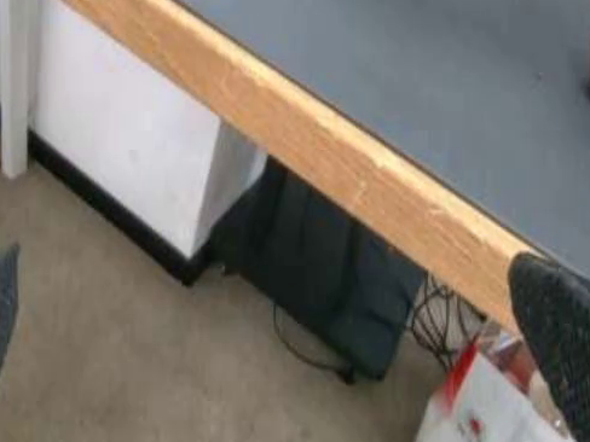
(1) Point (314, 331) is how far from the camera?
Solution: 121.5 centimetres
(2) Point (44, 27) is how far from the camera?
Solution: 115.1 centimetres
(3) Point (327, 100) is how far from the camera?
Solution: 23.7 centimetres
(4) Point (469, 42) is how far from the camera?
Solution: 34.6 centimetres
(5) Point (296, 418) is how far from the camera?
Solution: 107.7 centimetres
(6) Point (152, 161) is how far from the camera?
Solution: 115.6 centimetres
